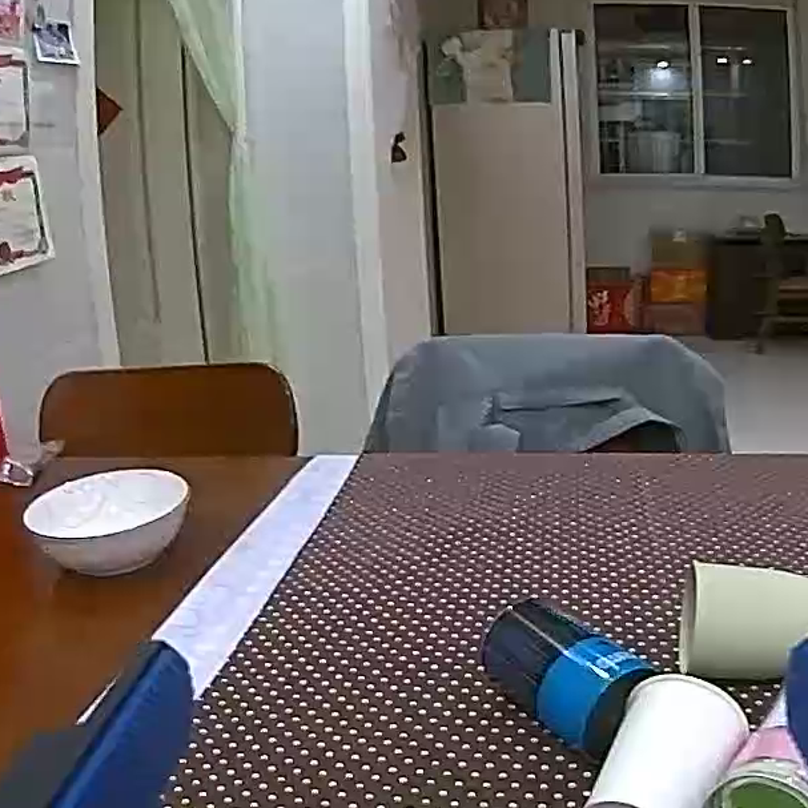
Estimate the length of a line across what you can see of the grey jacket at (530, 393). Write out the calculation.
Physical size ≈ 50.0 cm
Edge pixels: (380, 393), (723, 393)
Size in pixels = 723 − 380 = 343 px
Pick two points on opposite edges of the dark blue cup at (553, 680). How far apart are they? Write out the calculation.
Physical size ≈ 6.4 cm
Edge pixels: (531, 717), (588, 625)
Size in pixels = √((588 − 531)² + (717 − 625)²) = 108 px
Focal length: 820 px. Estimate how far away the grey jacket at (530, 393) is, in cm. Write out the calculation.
Distance = focal length × physical size / size in pixels = 820 × 50.0 / 343 = 119.5 cm
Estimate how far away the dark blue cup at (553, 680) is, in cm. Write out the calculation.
Distance = focal length × physical size / size in pixels = 820 × 6.4 / 108 = 48.6 cm
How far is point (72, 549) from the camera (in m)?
0.662
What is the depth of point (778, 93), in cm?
474.0
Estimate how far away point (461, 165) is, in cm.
390.7
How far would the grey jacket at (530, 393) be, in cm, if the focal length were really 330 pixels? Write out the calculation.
Distance = focal length × physical size / size in pixels = 330 × 50.0 / 343 = 48.1 cm
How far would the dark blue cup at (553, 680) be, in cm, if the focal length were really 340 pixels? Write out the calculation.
Distance = focal length × physical size / size in pixels = 340 × 6.4 / 108 = 20.1 cm
